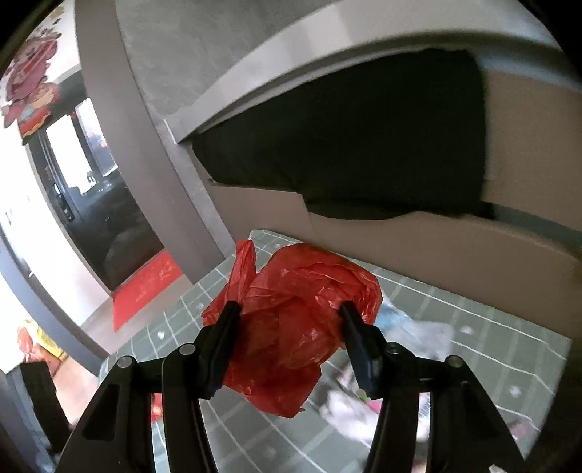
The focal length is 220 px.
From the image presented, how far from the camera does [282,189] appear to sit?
408 millimetres

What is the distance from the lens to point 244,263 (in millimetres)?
133

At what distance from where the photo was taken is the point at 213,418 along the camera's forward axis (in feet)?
0.663

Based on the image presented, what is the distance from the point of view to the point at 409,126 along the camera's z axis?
0.163 meters

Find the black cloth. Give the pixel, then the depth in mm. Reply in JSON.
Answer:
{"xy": [357, 146], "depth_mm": 222}

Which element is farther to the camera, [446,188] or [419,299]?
[419,299]

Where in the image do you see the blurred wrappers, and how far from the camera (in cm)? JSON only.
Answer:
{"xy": [364, 404], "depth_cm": 15.5}

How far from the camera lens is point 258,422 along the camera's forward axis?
0.625ft

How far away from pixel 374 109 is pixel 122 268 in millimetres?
1597

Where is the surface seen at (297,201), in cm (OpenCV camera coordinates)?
(1.4, -8.0, 39.7)

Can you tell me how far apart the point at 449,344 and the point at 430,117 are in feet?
0.776

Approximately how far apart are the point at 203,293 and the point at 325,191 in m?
0.295

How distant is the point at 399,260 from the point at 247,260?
0.792ft

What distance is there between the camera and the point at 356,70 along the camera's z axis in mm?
166

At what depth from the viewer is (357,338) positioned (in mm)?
82

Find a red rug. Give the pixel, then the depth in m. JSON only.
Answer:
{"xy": [146, 284], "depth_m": 1.578}

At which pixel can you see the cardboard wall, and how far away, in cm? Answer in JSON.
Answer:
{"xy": [437, 251], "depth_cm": 23.3}

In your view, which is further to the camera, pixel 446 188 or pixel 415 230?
pixel 415 230

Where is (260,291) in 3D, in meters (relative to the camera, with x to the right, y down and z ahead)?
(-0.013, 0.022, 0.106)

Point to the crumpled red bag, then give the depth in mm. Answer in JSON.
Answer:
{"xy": [298, 320], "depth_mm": 94}

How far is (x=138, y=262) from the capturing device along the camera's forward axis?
4.112 feet

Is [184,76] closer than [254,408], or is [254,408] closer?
[254,408]

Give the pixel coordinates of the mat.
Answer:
(491, 349)
